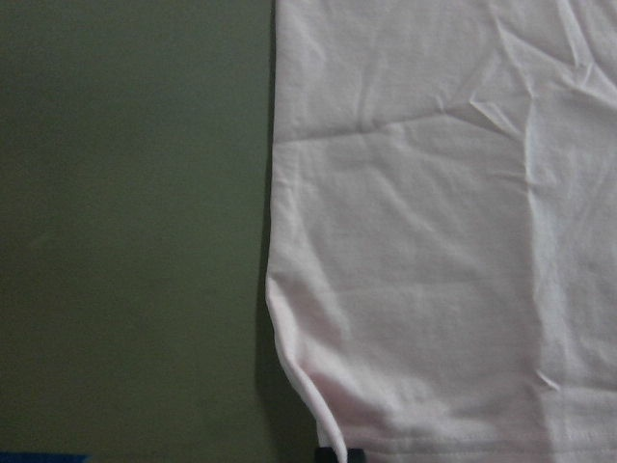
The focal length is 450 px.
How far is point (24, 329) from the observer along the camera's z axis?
0.515 feet

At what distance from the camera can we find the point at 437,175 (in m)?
0.18

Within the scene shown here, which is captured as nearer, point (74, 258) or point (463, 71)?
point (74, 258)

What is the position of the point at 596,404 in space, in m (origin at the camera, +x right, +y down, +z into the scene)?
(0.114, 0.068, 0.177)

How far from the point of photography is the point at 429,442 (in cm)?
16.8

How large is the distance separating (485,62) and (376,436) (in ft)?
0.51

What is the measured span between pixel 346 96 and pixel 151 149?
7.8cm

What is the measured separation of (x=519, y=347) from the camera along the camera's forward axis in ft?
0.58

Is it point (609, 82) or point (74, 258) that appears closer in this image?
point (74, 258)

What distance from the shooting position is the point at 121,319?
16.1cm

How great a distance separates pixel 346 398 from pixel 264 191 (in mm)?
83

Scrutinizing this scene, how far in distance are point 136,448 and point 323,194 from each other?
0.11 m

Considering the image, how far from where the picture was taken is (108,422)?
0.16 meters

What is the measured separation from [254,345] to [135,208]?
6.7 centimetres

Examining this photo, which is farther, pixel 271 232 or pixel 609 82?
pixel 609 82

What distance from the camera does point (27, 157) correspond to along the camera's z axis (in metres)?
0.16

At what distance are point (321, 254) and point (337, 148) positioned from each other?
4.2cm

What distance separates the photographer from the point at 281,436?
0.16 m

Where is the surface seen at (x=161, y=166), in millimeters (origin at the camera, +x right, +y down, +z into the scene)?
(-55, -25, 168)

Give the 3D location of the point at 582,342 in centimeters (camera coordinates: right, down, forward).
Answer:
(11.0, 4.4, 17.9)

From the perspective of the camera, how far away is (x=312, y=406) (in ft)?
0.52
